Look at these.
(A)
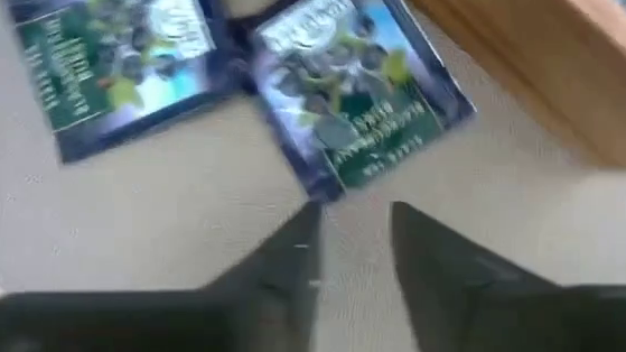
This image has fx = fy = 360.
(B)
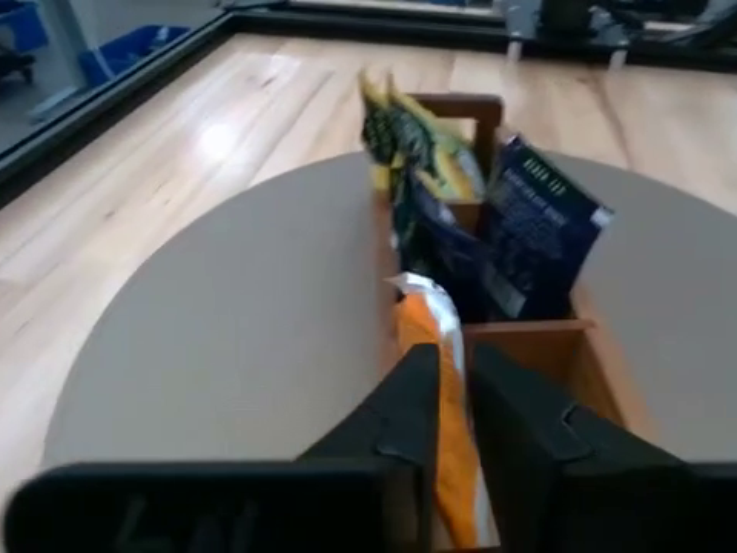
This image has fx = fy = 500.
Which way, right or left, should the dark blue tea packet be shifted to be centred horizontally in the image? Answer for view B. left
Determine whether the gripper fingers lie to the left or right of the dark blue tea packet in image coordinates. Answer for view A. right
